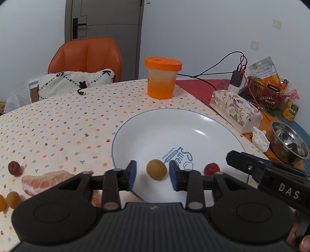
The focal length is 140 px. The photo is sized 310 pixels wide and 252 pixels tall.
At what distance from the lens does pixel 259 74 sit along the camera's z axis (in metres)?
0.53

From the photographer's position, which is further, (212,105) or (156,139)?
(212,105)

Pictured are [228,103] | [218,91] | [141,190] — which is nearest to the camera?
[141,190]

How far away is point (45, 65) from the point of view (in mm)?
1083

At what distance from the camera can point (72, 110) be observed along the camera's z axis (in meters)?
0.32

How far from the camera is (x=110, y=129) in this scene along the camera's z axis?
0.889ft

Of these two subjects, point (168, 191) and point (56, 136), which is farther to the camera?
point (56, 136)

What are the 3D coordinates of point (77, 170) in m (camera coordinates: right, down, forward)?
(-0.114, 0.061, 0.190)

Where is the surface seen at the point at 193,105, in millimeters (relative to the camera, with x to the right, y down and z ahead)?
(106, -66, 378)

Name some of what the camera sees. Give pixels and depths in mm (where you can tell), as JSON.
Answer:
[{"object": "red fruit", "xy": [211, 169], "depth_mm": 187}, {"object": "small yellow-brown fruit", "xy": [156, 169], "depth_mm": 184}, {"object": "tablecloth", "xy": [58, 116], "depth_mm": 292}, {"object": "brown dried fruit", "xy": [14, 168]}, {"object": "white plate", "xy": [136, 124], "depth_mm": 239}]

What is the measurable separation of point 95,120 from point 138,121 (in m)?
0.11

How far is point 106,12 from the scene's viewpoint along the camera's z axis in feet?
3.57

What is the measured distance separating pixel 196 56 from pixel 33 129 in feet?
3.43

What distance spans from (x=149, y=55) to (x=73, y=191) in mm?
1600

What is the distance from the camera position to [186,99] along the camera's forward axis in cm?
40.7

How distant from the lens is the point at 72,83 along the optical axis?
25.58 inches

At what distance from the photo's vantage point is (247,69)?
61.0 centimetres

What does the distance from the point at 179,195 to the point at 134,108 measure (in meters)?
0.23
